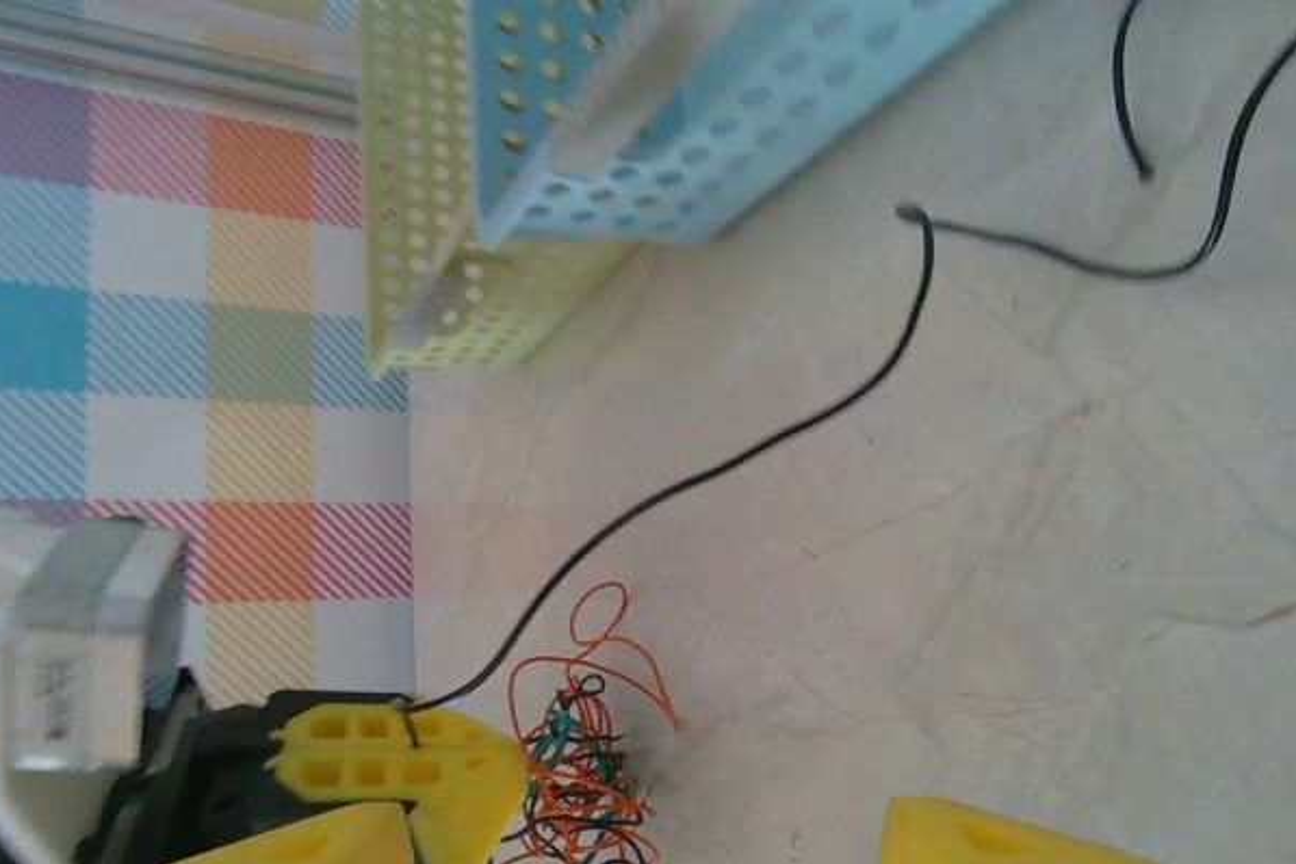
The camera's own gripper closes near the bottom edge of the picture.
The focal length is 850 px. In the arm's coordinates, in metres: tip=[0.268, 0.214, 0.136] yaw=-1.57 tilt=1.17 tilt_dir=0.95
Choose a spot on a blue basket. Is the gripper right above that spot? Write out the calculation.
Blue basket: at (792, 70)
Spot straight below the gripper: (1265, 748)
Gap right in the picture: about -0.066 m
Gap up in the picture: about 0.155 m
Picture right, in the arm's axes = (cos(yaw), sin(yaw)) = (cos(-1.57), sin(-1.57)) = (0.001, -1.000)
Picture up, in the arm's axes = (-sin(yaw), cos(yaw)) = (1.000, 0.001)
Move = gap right * picture right + gap up * picture up = -0.066 * (0.001, -1.000) + 0.155 * (1.000, 0.001) = (0.155, 0.066) m
New position = tip + move = (0.268, 0.214) + (0.155, 0.066) = (0.423, 0.280) m
Length of the move = sqrt(0.155^2 + 0.066^2) = 0.168 m
Lined up (within 0.02 m)? 0.168 >= 0.02, so no
